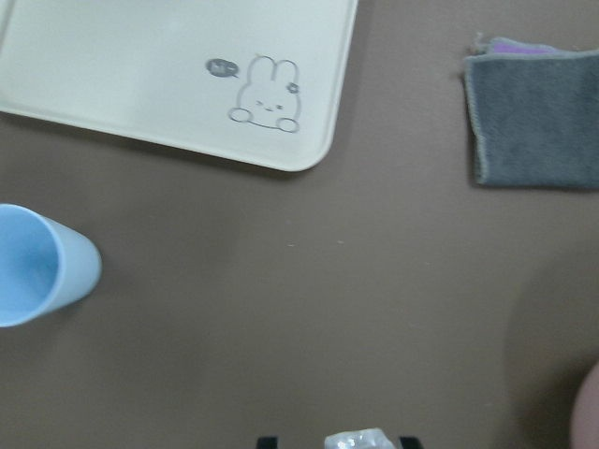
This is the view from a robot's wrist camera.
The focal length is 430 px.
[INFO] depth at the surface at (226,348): 0.35 metres
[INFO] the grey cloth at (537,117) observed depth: 0.37 metres
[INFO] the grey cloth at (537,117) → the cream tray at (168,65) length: 0.32 metres
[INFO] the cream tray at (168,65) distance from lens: 0.37 metres
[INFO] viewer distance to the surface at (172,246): 0.36 metres
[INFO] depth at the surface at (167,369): 0.34 metres
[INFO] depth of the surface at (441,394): 0.35 metres
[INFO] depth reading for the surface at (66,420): 0.34 metres
